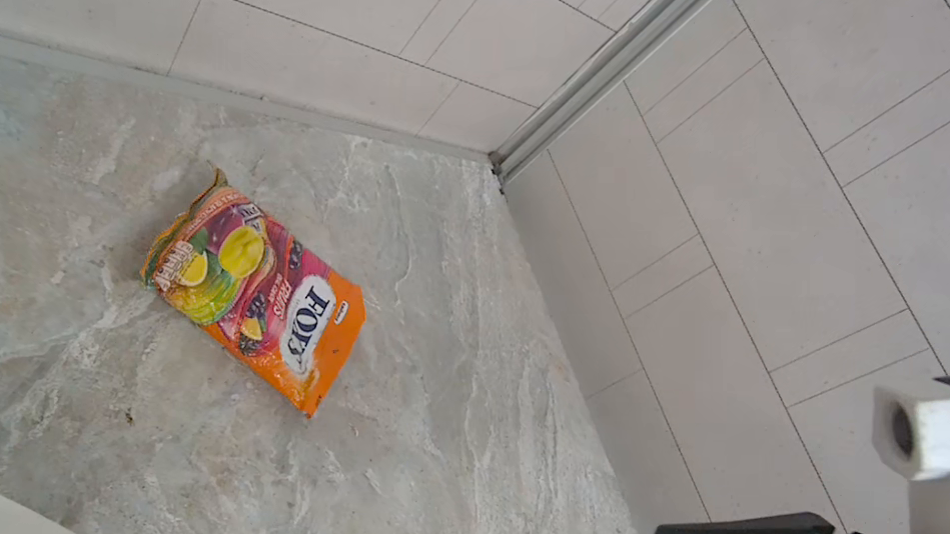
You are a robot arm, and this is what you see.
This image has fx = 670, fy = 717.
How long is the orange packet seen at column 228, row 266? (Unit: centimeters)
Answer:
Around 16.5 centimeters.
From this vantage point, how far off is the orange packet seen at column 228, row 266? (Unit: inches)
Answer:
Around 19.8 inches.
